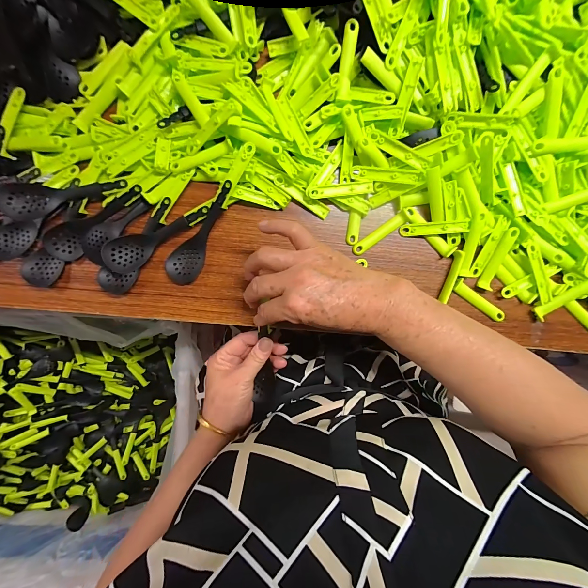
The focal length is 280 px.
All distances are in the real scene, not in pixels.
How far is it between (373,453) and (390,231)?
0.25 m

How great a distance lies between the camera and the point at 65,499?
2.536 feet

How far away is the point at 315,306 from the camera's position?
257 millimetres

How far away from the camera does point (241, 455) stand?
0.700 feet

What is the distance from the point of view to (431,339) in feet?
0.84

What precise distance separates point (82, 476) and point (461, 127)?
1074 mm

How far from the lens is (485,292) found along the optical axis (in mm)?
349

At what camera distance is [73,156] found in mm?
329

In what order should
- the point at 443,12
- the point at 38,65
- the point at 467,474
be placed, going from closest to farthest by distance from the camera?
the point at 467,474
the point at 443,12
the point at 38,65

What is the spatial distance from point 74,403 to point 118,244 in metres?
0.62

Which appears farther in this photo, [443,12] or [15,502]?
[15,502]

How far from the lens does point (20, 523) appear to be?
738 millimetres

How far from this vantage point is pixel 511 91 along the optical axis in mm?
304

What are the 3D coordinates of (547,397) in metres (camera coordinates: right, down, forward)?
(0.214, 0.088, 0.239)

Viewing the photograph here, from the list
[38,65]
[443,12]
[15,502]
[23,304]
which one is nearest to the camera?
[443,12]

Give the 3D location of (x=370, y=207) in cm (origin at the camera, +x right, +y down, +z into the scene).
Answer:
(9.4, -10.6, 34.6)

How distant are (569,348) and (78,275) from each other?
622 millimetres

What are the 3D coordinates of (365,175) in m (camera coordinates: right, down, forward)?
(0.084, -0.140, 0.332)

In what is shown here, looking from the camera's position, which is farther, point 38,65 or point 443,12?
point 38,65

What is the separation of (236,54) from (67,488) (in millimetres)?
1067

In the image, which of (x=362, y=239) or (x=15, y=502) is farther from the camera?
(x=15, y=502)

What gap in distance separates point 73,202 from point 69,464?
2.564 ft

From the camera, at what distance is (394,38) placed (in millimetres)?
287
